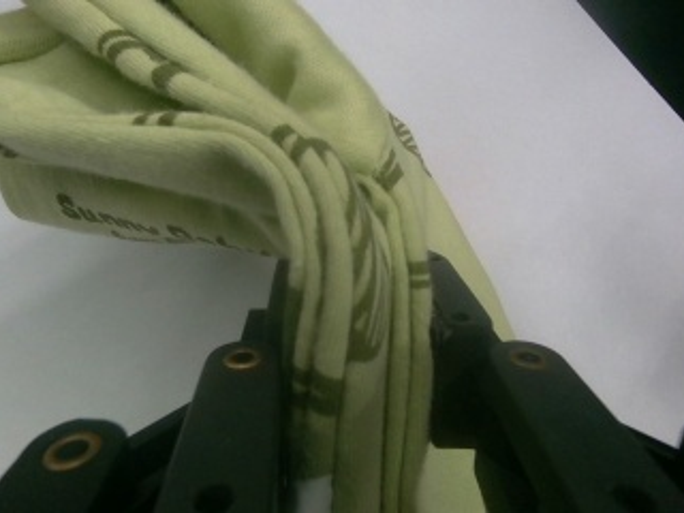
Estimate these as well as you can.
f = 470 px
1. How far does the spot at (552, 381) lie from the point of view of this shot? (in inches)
About 2.7 in from the camera.
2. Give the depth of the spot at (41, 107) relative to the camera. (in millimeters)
Its depth is about 71 mm.
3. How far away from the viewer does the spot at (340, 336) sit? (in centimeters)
Maybe 7.0 cm.
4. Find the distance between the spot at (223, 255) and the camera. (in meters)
Roughly 0.196 m from the viewpoint.
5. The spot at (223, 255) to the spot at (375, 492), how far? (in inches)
I'd say 5.5 in.
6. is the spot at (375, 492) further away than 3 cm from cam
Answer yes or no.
yes
